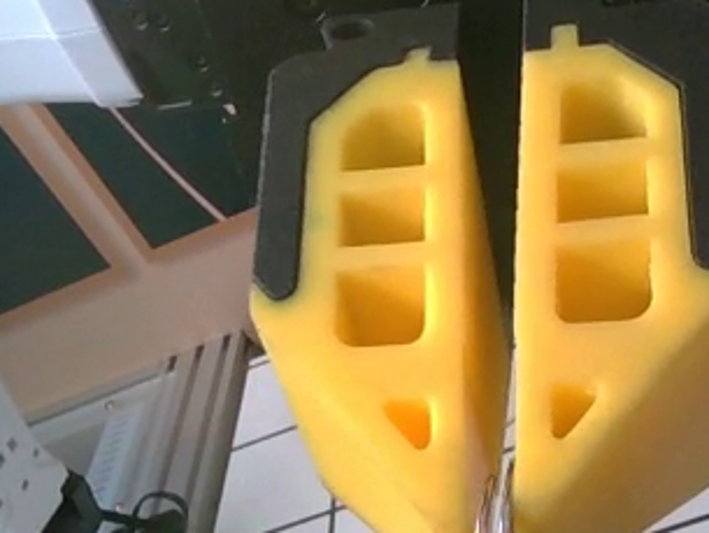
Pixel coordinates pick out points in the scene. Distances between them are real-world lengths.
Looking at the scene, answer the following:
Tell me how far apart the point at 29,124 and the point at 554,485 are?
2.493ft

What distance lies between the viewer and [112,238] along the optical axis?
83.9cm

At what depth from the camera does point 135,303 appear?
2.882ft

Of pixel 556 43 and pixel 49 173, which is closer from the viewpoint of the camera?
pixel 556 43

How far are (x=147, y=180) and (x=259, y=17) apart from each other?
0.681m

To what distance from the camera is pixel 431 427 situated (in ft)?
0.323

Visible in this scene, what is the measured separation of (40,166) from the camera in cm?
80.3

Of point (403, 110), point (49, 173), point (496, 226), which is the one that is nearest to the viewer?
point (403, 110)

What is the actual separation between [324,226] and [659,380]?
1.73 inches

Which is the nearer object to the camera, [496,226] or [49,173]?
[496,226]

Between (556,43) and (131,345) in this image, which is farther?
(131,345)

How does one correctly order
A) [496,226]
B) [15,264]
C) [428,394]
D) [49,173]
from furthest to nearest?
[15,264], [49,173], [496,226], [428,394]

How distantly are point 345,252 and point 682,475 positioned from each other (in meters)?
0.047

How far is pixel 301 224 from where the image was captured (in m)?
0.114

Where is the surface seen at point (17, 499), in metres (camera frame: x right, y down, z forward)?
(-0.182, 0.127, 0.526)

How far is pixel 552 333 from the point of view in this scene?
0.097m

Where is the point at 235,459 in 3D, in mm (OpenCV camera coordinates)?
(-90, 151, 735)

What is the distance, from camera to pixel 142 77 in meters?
0.256

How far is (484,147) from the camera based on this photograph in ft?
0.491

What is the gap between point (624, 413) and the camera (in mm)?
91

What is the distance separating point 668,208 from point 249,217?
0.731 meters

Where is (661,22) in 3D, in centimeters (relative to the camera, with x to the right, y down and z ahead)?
(4.0, -3.2, 11.5)
